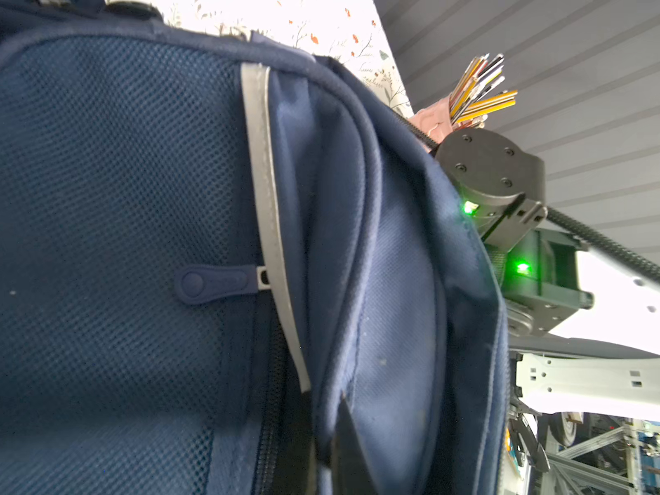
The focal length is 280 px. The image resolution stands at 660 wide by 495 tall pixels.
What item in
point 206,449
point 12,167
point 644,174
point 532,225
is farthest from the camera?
point 644,174

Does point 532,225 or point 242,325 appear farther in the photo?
point 532,225

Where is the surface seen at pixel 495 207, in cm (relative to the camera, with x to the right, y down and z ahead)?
(9.6, -2.2, 16.6)

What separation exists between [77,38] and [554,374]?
1.688ft

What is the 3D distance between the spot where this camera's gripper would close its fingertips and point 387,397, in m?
0.03

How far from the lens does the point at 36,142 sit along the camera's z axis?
0.267 ft

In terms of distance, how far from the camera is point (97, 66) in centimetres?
8.1

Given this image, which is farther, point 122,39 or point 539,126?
point 539,126

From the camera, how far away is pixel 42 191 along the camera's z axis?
8.2 cm

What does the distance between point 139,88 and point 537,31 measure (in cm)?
61.9

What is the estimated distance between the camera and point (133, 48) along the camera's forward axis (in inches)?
3.19

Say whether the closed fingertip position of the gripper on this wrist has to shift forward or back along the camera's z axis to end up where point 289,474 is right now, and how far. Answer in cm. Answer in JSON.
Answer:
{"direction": "back", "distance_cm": 3.3}

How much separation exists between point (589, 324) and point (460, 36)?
523 mm

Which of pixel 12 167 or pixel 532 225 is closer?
pixel 12 167

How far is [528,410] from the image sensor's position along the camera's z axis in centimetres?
41.1

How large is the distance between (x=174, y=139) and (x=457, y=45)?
2.049 ft

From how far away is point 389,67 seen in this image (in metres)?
0.53

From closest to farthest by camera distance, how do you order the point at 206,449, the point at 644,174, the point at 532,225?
the point at 206,449, the point at 532,225, the point at 644,174

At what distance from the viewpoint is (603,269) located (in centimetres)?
21.5

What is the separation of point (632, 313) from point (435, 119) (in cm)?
31.6

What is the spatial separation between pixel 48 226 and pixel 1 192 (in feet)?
0.05

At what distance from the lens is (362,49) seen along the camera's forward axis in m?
0.48

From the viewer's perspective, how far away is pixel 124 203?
3.44 inches

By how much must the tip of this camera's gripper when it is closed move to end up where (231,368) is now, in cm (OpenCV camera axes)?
(-3.4, -0.7, 1.2)

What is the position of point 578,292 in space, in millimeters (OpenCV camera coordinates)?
(179, 31, 208)

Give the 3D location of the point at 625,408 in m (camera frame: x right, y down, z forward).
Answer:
(0.320, 0.163, 0.314)

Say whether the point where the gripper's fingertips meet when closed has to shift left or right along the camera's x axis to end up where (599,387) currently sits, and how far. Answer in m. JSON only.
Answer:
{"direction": "right", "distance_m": 0.314}
